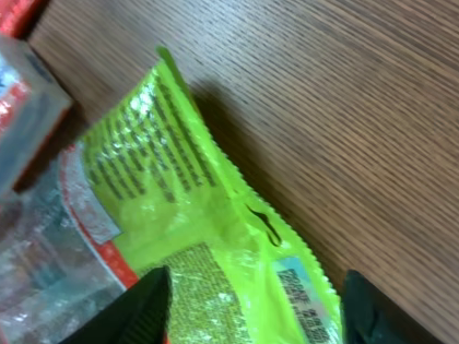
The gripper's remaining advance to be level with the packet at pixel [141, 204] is 58 mm.
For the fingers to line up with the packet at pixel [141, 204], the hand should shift 49 mm to the left.
